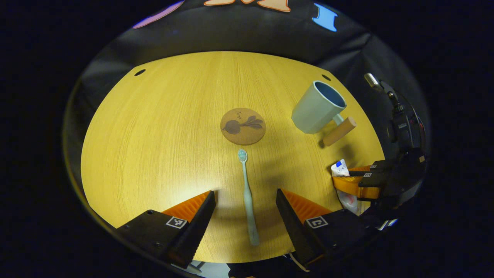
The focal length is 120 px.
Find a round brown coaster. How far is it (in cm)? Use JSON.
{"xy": [242, 124], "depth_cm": 21.5}
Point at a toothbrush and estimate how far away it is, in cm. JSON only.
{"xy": [242, 155], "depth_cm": 18.6}
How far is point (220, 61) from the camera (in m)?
0.337
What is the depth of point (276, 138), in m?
0.215
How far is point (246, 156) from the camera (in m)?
0.186
